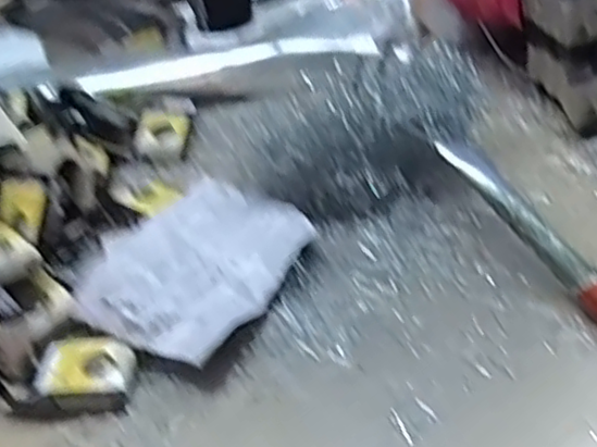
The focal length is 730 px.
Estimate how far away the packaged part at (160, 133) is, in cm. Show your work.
Edge pixels: (171, 98), (171, 161)
Real size ~ 6.9 cm
Size in pixels = 161 - 98 = 63 px
Distance from the camera = focal length * real size / size in pixels = 730 * 6.9 / 63 = 80.0 cm
